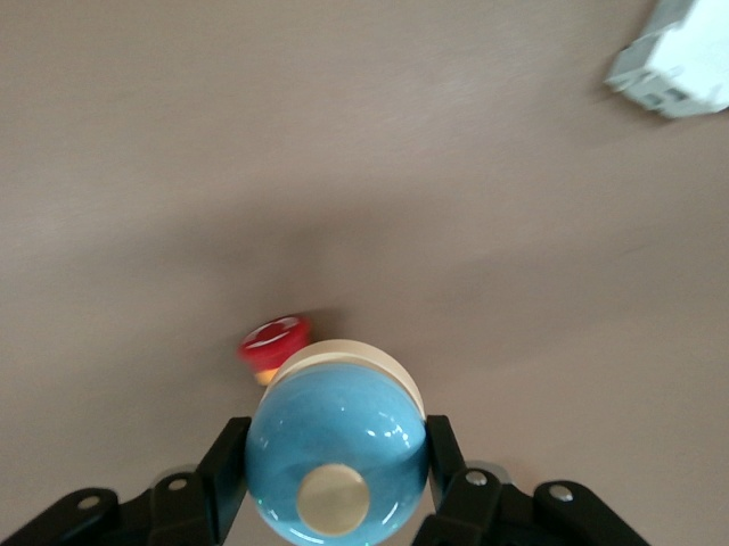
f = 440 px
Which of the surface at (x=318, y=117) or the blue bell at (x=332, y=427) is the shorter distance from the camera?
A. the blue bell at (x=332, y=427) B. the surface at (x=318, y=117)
A
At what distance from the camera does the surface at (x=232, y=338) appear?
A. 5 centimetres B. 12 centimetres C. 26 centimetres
C
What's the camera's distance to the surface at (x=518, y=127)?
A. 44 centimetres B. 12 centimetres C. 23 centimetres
C
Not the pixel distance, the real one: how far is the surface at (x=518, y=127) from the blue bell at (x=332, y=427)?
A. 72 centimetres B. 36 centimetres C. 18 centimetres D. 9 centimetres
C
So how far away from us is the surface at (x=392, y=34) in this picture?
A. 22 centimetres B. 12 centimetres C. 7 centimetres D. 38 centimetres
A
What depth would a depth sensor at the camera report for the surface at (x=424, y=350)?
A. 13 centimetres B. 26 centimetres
B
